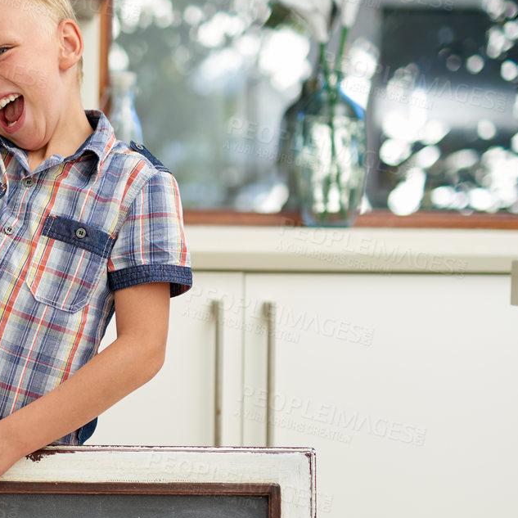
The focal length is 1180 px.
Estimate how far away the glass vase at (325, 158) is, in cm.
223.4
